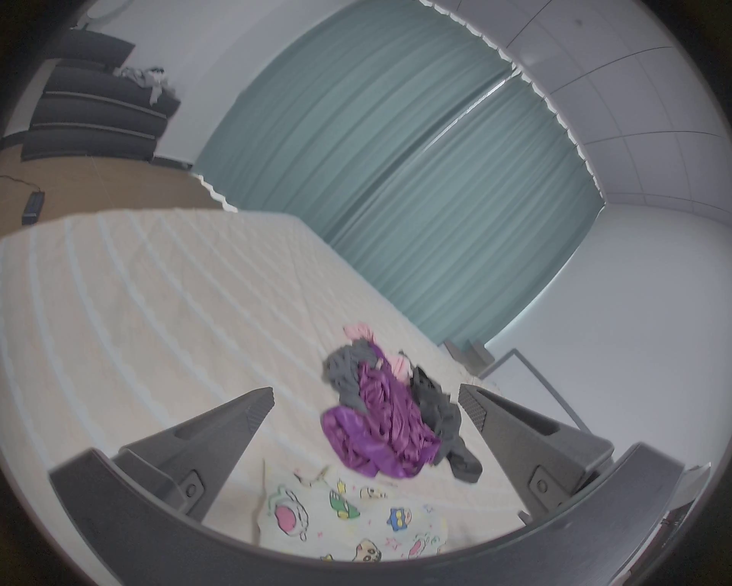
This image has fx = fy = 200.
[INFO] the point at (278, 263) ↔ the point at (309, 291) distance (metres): 0.132
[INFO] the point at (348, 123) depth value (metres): 1.231
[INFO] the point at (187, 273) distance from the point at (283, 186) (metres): 1.461
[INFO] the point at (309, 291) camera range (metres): 0.604
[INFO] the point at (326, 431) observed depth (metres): 0.281
